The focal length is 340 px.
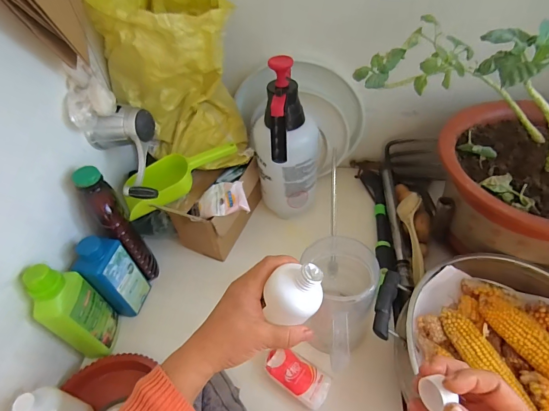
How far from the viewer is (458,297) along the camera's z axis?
56.0 cm

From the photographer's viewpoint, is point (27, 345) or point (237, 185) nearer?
point (27, 345)

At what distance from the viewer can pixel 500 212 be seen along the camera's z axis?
1.551 ft

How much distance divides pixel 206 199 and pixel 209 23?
288 mm

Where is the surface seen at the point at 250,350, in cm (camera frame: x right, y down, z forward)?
(-2.3, 14.0, 32.5)

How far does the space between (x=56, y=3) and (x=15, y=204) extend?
0.259 meters

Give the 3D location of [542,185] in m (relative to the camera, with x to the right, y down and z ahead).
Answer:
(0.389, -0.029, 0.491)

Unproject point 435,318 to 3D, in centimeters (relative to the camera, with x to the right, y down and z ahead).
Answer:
(24.6, 17.2, 51.5)

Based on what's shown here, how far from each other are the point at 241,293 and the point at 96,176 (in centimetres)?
32.4

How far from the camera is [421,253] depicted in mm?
636

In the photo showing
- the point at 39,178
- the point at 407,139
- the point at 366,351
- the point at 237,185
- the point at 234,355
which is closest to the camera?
the point at 234,355

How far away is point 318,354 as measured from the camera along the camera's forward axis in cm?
54.8

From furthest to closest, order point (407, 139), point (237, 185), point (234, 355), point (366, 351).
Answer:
point (407, 139) > point (237, 185) > point (366, 351) > point (234, 355)

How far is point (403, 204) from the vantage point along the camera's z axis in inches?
26.17

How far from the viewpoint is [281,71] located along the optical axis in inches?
21.77

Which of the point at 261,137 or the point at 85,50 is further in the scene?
the point at 261,137

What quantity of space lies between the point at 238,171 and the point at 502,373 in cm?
52.6

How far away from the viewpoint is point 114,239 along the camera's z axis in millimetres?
550

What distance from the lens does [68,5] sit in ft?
1.458

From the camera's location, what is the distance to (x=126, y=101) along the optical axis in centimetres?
61.4

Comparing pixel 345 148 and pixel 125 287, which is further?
pixel 345 148

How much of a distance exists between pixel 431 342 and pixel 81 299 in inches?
20.61

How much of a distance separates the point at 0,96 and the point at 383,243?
63.5 centimetres
